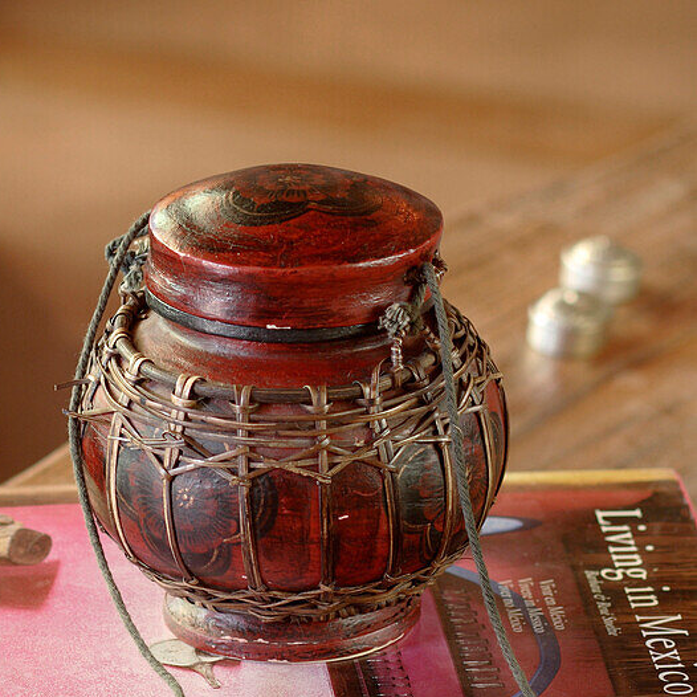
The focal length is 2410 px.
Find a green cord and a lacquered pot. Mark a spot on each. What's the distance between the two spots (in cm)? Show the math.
Green cord: at (489, 606), depth: about 91.5 cm
Lacquered pot: at (286, 412), depth: about 90.5 cm
Gap across the image: about 10.6 cm
Depth gap = 91.5 - 90.5 = 1.0 cm
Total distance = sqrt(gap across the image^2 + depth gap^2) = sqrt(10.6^2 + 1.0^2) = 10.6 cm
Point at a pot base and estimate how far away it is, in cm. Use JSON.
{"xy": [288, 631], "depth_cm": 96.7}
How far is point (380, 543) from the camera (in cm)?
91.6
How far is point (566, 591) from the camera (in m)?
1.045
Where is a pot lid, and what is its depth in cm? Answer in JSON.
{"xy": [288, 248], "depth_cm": 88.5}
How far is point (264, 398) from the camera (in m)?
0.908
